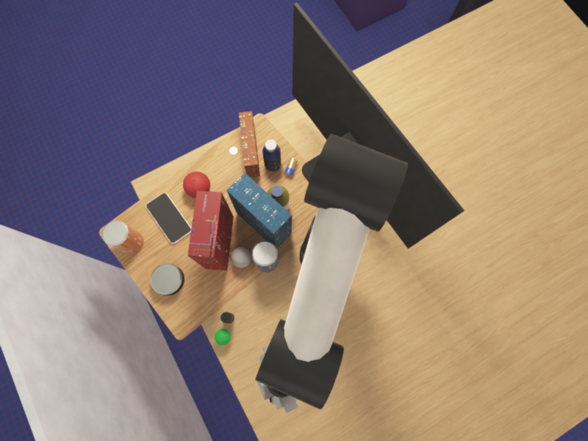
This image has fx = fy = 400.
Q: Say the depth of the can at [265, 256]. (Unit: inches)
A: Approximately 39.9 inches.
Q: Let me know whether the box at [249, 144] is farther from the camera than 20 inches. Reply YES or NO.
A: YES.
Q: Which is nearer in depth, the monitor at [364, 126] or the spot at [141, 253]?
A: The monitor at [364, 126].
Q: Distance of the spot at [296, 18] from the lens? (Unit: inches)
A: Approximately 33.4 inches.
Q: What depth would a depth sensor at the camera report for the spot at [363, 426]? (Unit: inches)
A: Approximately 40.3 inches.
